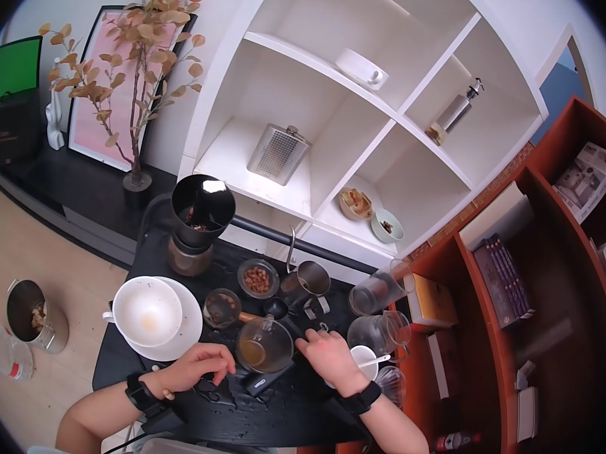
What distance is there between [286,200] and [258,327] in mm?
376

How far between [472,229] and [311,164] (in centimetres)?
60.1

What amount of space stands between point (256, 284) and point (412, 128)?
1.555 ft

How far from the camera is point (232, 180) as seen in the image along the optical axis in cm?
58.8

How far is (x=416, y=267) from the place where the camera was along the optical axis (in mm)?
754

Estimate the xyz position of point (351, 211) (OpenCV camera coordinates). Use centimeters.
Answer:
(15.0, -4.7, 71.3)

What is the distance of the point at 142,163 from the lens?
2.873 feet

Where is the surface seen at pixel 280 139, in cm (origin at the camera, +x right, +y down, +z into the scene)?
(-5.7, -22.4, 56.4)

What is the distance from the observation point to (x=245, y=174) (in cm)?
62.6

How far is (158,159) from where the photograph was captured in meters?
0.904

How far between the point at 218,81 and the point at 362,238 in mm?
587

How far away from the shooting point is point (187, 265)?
370 mm

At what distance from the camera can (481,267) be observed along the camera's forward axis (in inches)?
20.82

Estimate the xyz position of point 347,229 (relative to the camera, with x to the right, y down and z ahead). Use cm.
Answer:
(13.4, 0.7, 70.3)

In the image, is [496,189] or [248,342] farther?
[496,189]

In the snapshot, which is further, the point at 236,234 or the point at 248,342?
the point at 236,234

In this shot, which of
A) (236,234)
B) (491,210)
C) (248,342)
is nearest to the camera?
(248,342)

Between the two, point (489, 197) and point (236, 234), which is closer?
point (489, 197)

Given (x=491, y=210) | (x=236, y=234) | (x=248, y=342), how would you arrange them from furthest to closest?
1. (x=236, y=234)
2. (x=491, y=210)
3. (x=248, y=342)

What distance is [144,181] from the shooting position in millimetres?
711

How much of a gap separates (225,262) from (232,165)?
0.978ft

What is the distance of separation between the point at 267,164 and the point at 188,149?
223mm

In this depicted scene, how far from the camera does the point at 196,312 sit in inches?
13.54
